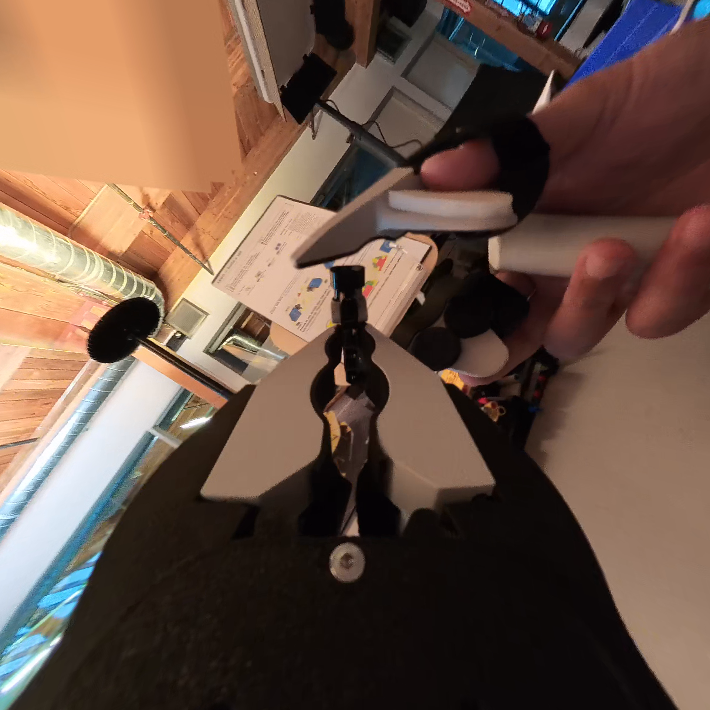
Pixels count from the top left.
**Which is closest to the camera between the instruction sheet at (x=269, y=261) and the grey connector at (x=347, y=307)?**
the grey connector

**Which is closest to the camera between the black lego beam at (x=351, y=355) and point (x=129, y=213)?**
the black lego beam at (x=351, y=355)

**Which is closest to the camera between point (x=580, y=445) and the black pin at (x=347, y=276)?**
the black pin at (x=347, y=276)

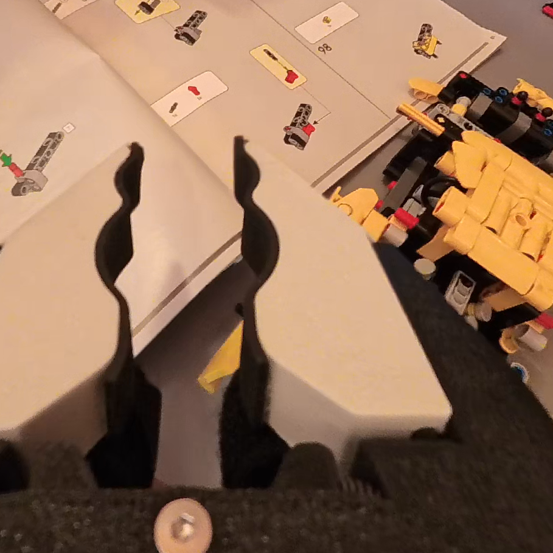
**Which is closest to the camera between point (x=529, y=189) and point (x=392, y=360)?**
point (x=392, y=360)

**Which is closest to the camera between the open paper instruction booklet at (x=15, y=87) and point (x=476, y=421)?**
point (x=476, y=421)

**Which is closest to the camera between point (x=319, y=216) and point (x=180, y=551)?**
point (x=180, y=551)

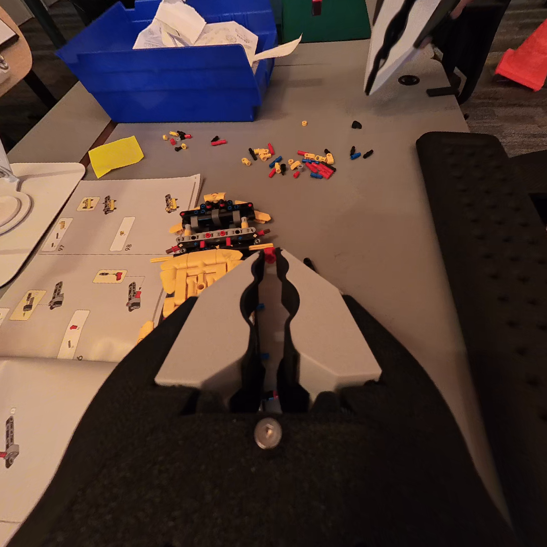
**Which is closest to the camera between the blue bin at (x=165, y=80) and the black chair at (x=485, y=266)?**
the black chair

**Which is closest to the camera between the yellow sheet at (x=116, y=155) and the open instruction booklet at (x=118, y=236)?**
the open instruction booklet

**Which is closest to the camera between the grey table at (x=370, y=236) and point (x=353, y=367)?**
point (x=353, y=367)

